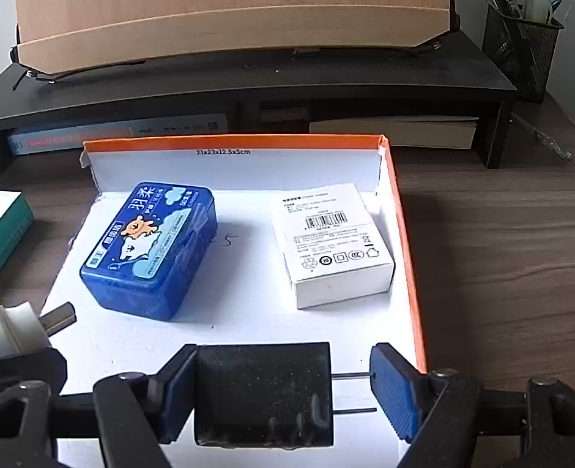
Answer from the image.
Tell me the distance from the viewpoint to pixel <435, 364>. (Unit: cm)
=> Roughly 23.3 centimetres
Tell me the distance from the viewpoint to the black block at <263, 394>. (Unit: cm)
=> Roughly 12.3 centimetres
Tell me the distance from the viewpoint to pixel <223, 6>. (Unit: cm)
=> Roughly 34.0 centimetres
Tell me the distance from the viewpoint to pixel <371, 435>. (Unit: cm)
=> Roughly 20.5 centimetres
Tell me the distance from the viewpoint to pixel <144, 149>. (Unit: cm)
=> Roughly 32.2 centimetres
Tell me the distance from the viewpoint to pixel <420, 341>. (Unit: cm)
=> Roughly 19.0 centimetres
